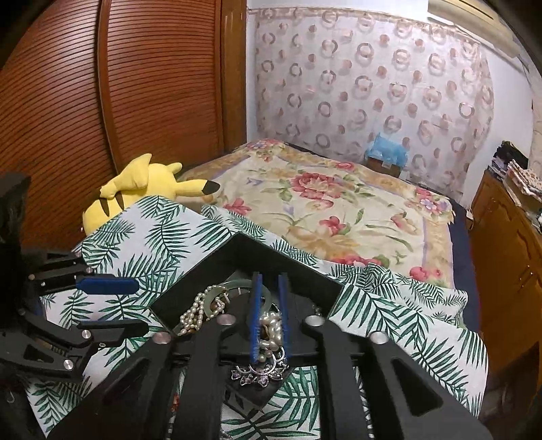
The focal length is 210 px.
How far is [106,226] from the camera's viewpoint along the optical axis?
1.054 ft

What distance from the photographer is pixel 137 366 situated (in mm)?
49

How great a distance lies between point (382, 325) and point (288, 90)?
2.096 metres

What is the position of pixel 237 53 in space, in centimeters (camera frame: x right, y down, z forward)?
(-32.0, -173.5, 151.1)

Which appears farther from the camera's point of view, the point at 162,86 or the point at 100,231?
the point at 162,86

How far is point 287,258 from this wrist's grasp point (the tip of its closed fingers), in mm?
74

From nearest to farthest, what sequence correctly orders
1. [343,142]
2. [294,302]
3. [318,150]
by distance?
[294,302], [343,142], [318,150]

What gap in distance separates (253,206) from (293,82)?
155.3cm

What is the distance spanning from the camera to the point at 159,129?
0.849 m

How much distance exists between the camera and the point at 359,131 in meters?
1.617

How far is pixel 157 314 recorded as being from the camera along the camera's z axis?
0.537 feet

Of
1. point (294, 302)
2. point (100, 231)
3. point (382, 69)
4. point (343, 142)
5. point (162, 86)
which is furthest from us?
point (343, 142)

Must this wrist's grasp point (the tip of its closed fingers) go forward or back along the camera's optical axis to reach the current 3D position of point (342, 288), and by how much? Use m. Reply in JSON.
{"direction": "forward", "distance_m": 0.043}

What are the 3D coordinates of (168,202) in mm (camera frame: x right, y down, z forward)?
(-200, -50, 376)

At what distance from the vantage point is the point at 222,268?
228 millimetres

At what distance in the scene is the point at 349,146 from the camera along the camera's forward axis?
1.742 m

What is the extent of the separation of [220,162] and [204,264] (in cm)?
99.7

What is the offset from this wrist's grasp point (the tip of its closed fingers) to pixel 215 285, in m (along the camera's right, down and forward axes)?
(-0.061, 0.027, 0.090)

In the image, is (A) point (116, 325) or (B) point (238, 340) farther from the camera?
(A) point (116, 325)

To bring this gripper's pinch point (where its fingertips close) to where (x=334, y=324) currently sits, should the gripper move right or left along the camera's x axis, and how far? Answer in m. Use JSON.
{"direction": "right", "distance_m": 0.026}

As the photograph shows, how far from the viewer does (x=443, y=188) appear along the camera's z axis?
4.448 feet

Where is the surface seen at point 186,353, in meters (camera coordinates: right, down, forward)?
(-0.031, 0.046, 0.063)

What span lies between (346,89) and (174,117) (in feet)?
4.711

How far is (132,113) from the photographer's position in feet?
2.239

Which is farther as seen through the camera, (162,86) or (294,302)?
(162,86)

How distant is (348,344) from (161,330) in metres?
0.209

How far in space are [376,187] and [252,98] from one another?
169.6 cm
